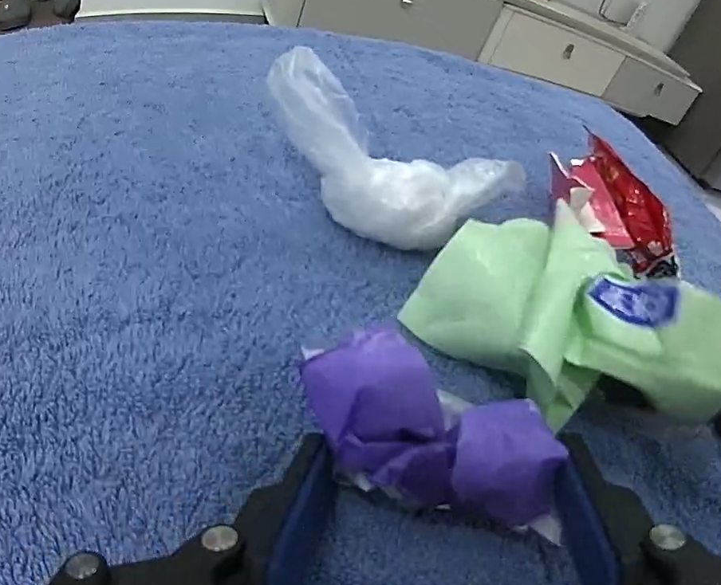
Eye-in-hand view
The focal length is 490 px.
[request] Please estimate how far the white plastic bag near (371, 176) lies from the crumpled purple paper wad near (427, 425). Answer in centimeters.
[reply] Roughly 9.6cm
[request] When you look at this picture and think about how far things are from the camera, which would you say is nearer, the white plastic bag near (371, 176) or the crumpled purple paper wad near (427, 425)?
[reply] The crumpled purple paper wad
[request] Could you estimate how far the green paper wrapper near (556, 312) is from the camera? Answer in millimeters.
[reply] Roughly 128mm
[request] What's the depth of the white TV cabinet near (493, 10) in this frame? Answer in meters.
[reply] Roughly 1.250m
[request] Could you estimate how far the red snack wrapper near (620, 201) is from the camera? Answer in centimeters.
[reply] Roughly 20.4cm
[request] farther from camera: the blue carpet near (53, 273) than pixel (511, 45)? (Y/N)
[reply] N
